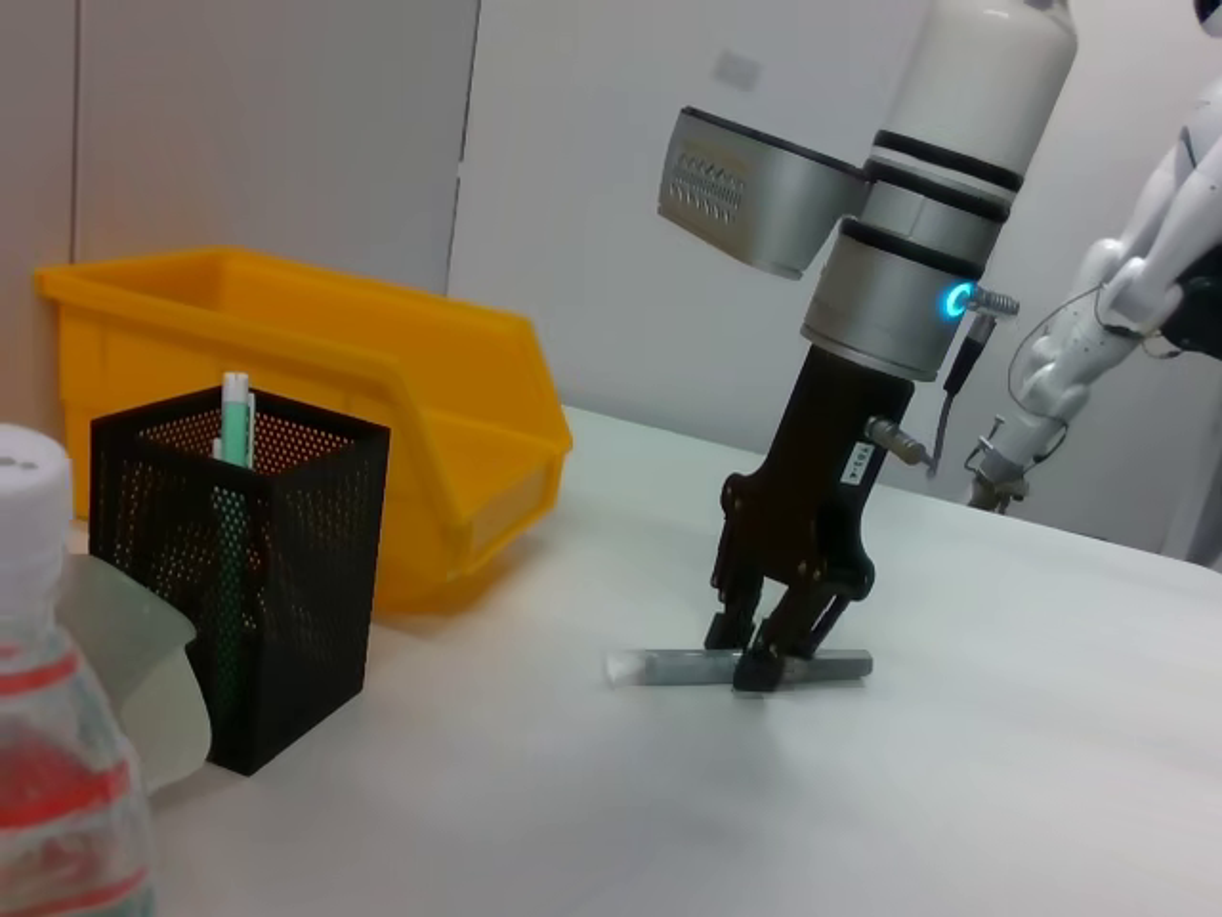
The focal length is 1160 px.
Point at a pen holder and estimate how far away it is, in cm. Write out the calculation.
Pixel: (268, 572)
Edges: (116, 569), (372, 597)
Size in pixels = √((372 - 116)² + (597 - 569)²) = 258 px
Actual size ≈ 9.0 cm
Depth = focal length · actual size / size in pixels = 1160 · 9.0 / 258 = 40.5 cm
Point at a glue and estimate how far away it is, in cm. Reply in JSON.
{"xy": [661, 667], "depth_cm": 49.5}
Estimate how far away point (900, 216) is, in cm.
41.0
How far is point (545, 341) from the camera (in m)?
0.924
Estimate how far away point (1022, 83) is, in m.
0.394
